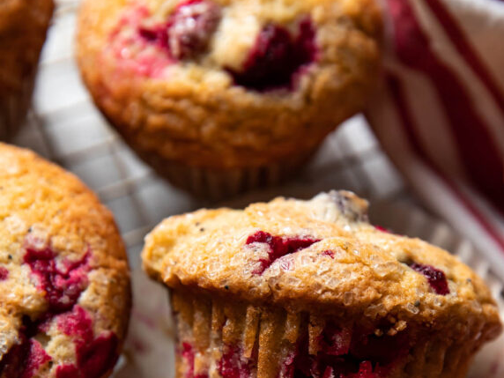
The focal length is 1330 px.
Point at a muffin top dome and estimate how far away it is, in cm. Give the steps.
Location: (322, 263)
Edges: (151, 234), (489, 293)
Apparent span = √((489 - 151)² + (293 - 234)²) = 343 px
True span ≈ 7.6 cm
Depth = focal length · true span / apparent span = 1330 · 7.6 / 343 = 29.5 cm
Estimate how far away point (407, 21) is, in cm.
36.3
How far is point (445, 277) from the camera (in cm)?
30.1
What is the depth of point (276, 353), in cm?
30.0
